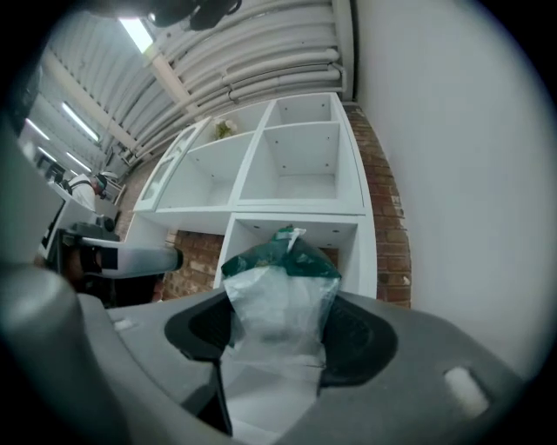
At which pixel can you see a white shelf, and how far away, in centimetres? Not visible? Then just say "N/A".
column 296, row 165, 56.8cm
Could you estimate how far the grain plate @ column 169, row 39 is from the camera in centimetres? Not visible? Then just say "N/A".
N/A
